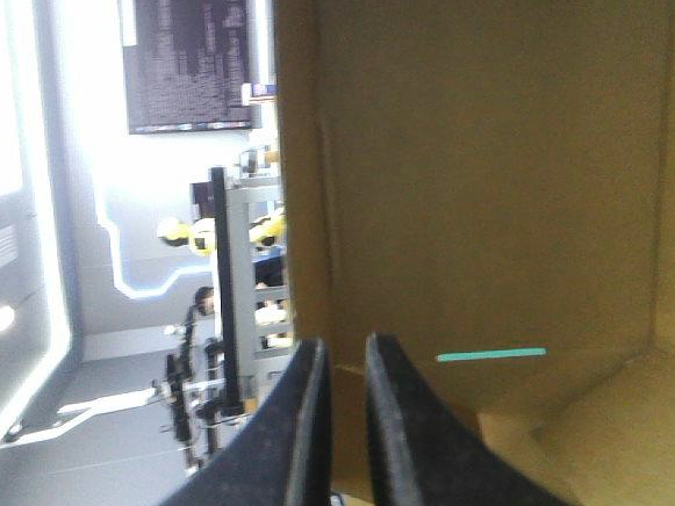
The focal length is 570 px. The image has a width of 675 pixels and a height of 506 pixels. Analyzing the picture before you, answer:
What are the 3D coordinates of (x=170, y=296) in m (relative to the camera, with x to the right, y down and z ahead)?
(-1.207, 0.313, 4.180)

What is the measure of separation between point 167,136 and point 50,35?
3.161 ft

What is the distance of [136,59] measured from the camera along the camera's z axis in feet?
13.177

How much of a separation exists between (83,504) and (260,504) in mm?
3639

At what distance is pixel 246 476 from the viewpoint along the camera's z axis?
0.235ft

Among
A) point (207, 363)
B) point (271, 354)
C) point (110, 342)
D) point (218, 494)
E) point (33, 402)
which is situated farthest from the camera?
point (110, 342)

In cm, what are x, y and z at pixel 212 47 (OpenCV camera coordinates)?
(-90.1, -148.5, 409.2)

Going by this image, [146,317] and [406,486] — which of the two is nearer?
[406,486]

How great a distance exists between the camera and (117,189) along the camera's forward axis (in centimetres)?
408.7

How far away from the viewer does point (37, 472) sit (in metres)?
3.374

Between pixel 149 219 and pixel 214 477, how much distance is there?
4.305m

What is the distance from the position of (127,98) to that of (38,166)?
2.673 feet

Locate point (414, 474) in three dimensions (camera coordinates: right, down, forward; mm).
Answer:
(9, 27, 71)

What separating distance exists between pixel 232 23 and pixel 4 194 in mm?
1892

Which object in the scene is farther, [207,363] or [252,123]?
[252,123]

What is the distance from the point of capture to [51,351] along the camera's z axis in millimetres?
3837

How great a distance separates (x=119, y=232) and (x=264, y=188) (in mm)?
2718

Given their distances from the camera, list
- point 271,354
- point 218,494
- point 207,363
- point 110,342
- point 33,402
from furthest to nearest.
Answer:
1. point 110,342
2. point 33,402
3. point 207,363
4. point 271,354
5. point 218,494

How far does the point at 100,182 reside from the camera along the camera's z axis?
403.6 centimetres

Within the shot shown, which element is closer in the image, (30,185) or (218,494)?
(218,494)

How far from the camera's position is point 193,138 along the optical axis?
425.4cm

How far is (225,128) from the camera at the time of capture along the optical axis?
4.240m

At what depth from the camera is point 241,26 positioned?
4072mm
